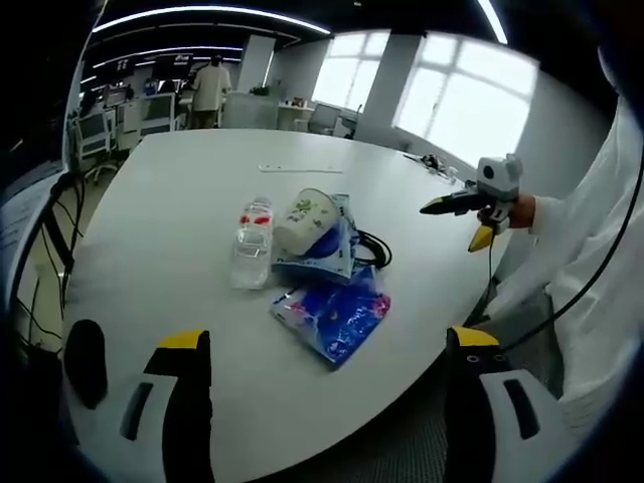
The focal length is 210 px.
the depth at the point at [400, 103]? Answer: approximately 8.0 feet
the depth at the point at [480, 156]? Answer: approximately 6.0 feet
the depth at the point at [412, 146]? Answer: approximately 8.2 feet
